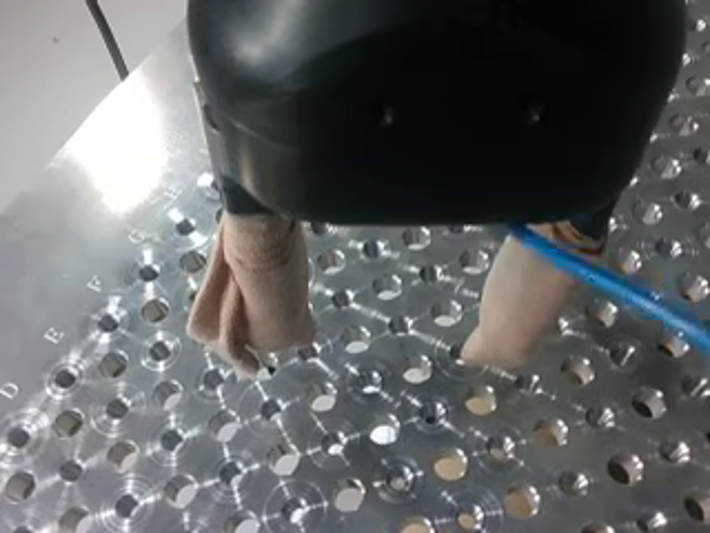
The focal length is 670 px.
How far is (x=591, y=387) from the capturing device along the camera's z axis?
0.186 metres

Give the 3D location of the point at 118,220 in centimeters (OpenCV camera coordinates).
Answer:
(-8.0, -1.5, 22.9)

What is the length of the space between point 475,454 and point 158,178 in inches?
5.57

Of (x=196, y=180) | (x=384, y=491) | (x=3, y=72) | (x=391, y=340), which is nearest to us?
(x=384, y=491)

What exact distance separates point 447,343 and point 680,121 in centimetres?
11.7

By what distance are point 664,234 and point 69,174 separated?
0.201 m

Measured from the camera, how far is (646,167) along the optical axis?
222mm

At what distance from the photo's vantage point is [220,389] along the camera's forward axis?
195mm

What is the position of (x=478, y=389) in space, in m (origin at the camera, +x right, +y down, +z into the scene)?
(0.035, 0.035, 0.188)

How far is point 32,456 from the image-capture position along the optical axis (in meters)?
0.189

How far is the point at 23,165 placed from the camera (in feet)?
3.813

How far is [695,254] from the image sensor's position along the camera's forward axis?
0.204 m

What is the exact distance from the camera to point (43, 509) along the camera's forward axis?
0.594 feet

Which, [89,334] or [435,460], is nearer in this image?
[435,460]

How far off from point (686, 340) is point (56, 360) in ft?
0.605

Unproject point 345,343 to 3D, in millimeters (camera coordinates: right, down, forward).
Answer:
(-3, 23, 200)

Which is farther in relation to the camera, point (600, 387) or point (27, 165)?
point (27, 165)

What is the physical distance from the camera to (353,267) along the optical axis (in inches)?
8.36

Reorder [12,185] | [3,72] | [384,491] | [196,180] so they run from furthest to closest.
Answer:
[3,72] → [12,185] → [196,180] → [384,491]

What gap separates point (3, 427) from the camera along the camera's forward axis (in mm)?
194

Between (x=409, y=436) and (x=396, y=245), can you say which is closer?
(x=409, y=436)

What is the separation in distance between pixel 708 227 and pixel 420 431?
11.1cm

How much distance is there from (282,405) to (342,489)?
0.029m
